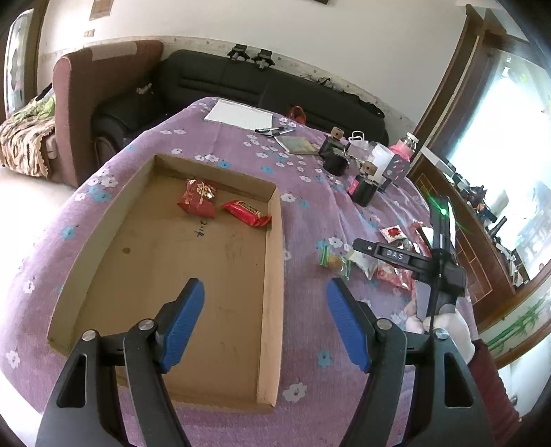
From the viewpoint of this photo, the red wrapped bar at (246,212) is 29.6 centimetres away.
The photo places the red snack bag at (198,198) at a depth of 27.4 centimetres.
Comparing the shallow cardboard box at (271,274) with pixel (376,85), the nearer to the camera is the shallow cardboard box at (271,274).
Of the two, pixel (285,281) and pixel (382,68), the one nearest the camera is pixel (285,281).
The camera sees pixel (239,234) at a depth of 28.5 centimetres.
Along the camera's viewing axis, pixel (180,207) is 27.7 centimetres out.
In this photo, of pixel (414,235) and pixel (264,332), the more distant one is pixel (414,235).
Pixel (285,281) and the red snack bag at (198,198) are 15.7 centimetres apart.
